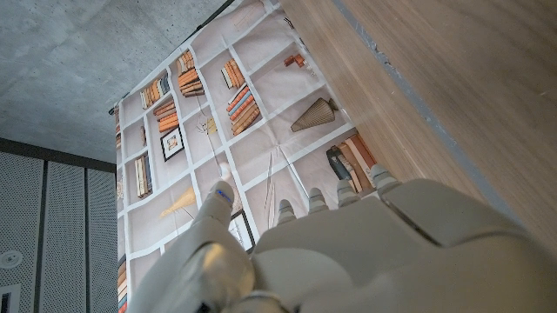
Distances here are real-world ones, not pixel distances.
As the crow flies, the point at (144, 262) to the point at (134, 64) is 0.906 meters.
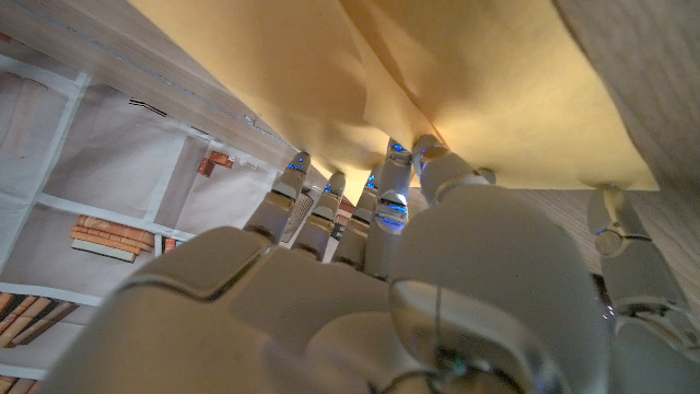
As the crow flies, the point at (448, 167) to the point at (221, 205) is 0.572 meters.
